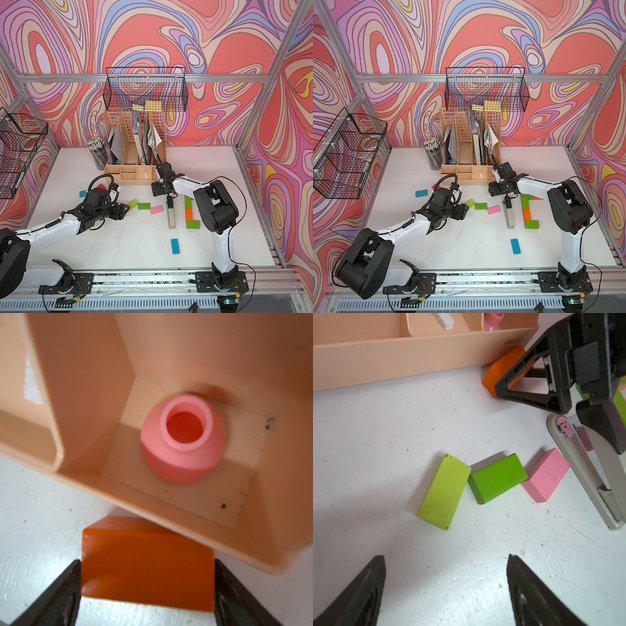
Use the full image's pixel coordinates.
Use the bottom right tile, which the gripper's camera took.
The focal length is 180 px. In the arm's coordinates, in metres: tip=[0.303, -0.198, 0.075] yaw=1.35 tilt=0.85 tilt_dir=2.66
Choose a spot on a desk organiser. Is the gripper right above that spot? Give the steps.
Desk organiser: at (356, 361)
Where the gripper would land: (425, 554)
Gap right in the image ~ -0.069 m
Gap up in the image ~ 0.142 m
Image right, in the arm's axes = (cos(yaw), sin(yaw)) = (cos(1.35), sin(1.35)) = (0.219, 0.976)
Image up, in the arm's axes = (-sin(yaw), cos(yaw)) = (-0.976, 0.219)
Move = gap right * image right + gap up * image up = -0.069 * (0.219, 0.976) + 0.142 * (-0.976, 0.219) = (-0.154, -0.036) m
New position = tip + move = (0.303, -0.198) + (-0.154, -0.036) = (0.149, -0.234) m
Length of the move = sqrt((-0.154)**2 + (-0.036)**2) = 0.158 m
Lined up (within 0.02 m)? 0.158 >= 0.02, so no
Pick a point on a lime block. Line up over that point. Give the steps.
Lime block: at (444, 492)
Where the gripper would land: (425, 554)
Gap right in the image ~ 0.013 m
Gap up in the image ~ 0.048 m
Image right, in the arm's axes = (cos(yaw), sin(yaw)) = (cos(1.35), sin(1.35)) = (0.219, 0.976)
Image up, in the arm's axes = (-sin(yaw), cos(yaw)) = (-0.976, 0.219)
Move = gap right * image right + gap up * image up = 0.013 * (0.219, 0.976) + 0.048 * (-0.976, 0.219) = (-0.044, 0.023) m
New position = tip + move = (0.303, -0.198) + (-0.044, 0.023) = (0.259, -0.175) m
Length of the move = sqrt((-0.044)**2 + 0.023**2) = 0.050 m
Lined up before moving (within 0.02 m)? 0.050 >= 0.02, so no
